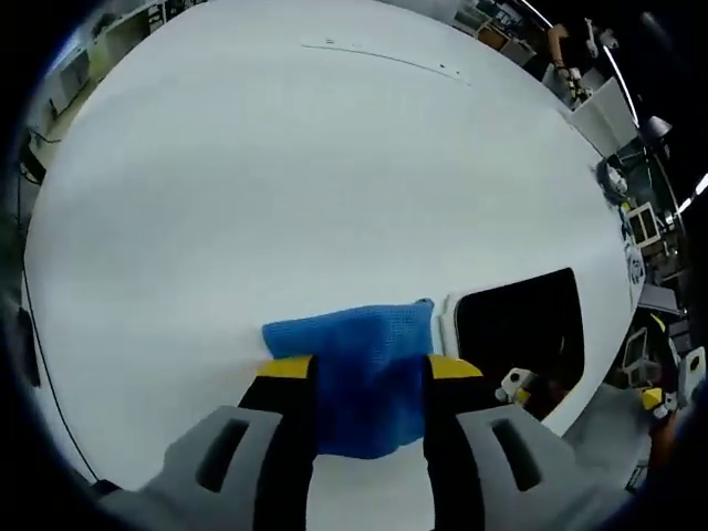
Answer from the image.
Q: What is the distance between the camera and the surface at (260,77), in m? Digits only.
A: 0.185
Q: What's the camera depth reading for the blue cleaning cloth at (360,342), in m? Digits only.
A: 0.109
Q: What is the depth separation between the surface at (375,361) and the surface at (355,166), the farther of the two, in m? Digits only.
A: 0.070
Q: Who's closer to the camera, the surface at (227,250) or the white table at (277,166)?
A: surface at (227,250)
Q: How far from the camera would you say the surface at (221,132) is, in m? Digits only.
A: 0.156
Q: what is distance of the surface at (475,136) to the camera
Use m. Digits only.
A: 0.239
